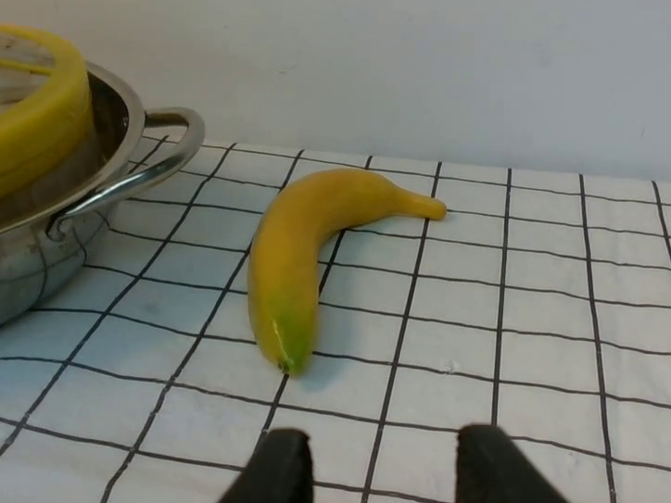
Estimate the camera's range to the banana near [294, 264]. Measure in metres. 0.416 m
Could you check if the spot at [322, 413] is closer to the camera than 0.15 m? no
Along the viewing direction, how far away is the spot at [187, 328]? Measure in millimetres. 415 mm
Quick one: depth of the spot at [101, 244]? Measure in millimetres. 477 mm
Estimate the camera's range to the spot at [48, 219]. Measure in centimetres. 37.3 cm
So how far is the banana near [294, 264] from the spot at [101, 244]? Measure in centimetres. 12.8 cm
